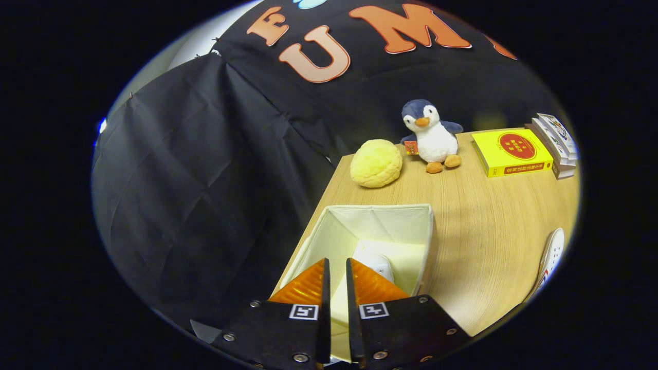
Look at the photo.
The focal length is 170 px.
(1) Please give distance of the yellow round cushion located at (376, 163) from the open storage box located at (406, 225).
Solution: 24 centimeters.
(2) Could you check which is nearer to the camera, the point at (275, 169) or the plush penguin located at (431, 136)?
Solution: The plush penguin located at (431, 136).
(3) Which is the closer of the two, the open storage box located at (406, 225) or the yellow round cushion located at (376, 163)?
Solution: The open storage box.
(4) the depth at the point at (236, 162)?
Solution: 76 centimeters.
